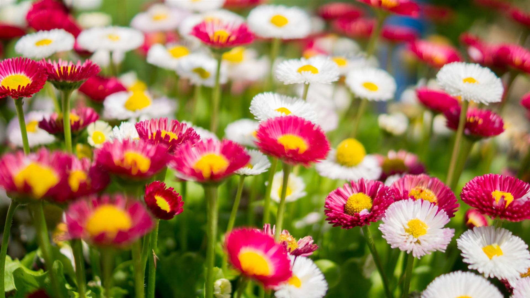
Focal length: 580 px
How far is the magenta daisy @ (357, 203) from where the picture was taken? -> 24.8 centimetres.
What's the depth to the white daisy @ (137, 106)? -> 32.6 centimetres.
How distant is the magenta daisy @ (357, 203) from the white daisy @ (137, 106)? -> 14.4 centimetres.
